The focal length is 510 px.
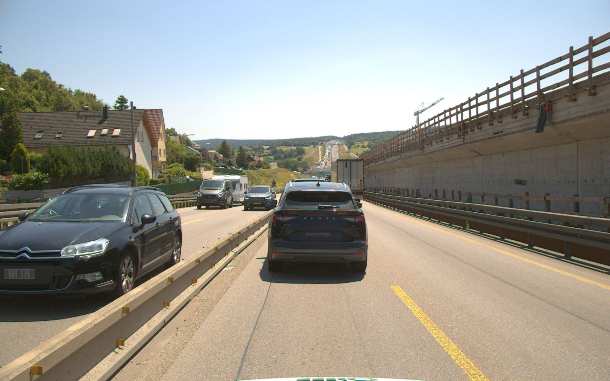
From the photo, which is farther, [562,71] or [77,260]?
[562,71]

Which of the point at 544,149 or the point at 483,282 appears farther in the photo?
the point at 544,149

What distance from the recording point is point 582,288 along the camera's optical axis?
8.02m

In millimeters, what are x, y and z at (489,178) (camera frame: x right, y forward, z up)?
(9712, 27723, 438)

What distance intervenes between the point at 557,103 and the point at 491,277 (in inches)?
455

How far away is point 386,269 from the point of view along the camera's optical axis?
9626mm

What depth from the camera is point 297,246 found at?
8.44 metres

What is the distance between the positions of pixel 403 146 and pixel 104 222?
3992cm

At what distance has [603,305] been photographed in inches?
271

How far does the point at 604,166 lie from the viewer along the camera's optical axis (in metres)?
17.2

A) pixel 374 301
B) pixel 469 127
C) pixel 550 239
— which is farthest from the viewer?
pixel 469 127

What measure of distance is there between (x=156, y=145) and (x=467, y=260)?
7038 cm

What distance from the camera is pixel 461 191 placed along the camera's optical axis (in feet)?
92.4

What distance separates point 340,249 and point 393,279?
112 centimetres

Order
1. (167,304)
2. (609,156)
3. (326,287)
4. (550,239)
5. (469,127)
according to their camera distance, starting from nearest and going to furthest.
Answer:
(167,304) → (326,287) → (550,239) → (609,156) → (469,127)

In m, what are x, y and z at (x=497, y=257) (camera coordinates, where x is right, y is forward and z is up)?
(4.25, 11.63, -1.50)

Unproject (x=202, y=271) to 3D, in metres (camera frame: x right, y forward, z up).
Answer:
(-1.66, 7.93, -1.24)

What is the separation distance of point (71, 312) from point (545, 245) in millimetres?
12629

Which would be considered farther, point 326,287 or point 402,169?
point 402,169

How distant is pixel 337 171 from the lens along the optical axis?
4761cm

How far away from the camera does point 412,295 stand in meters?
7.35

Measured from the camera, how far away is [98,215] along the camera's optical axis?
31.6 feet

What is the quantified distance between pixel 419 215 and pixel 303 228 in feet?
67.2
